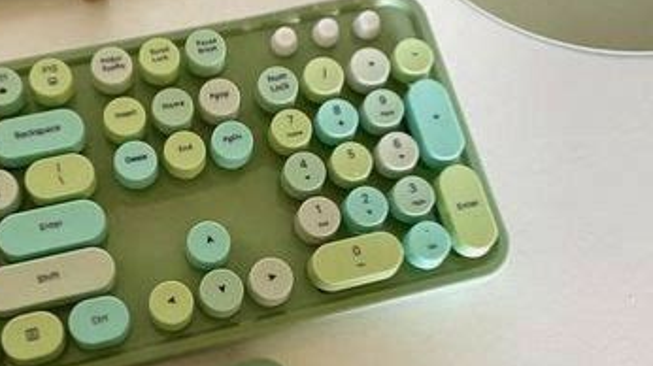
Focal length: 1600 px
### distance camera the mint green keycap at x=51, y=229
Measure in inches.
Around 23 inches

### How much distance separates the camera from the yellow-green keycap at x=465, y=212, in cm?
Around 59 centimeters

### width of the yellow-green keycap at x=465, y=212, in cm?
Around 2 centimeters

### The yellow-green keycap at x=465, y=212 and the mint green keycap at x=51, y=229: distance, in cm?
Around 15 centimeters

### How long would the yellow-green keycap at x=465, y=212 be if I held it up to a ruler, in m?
Around 0.04 meters

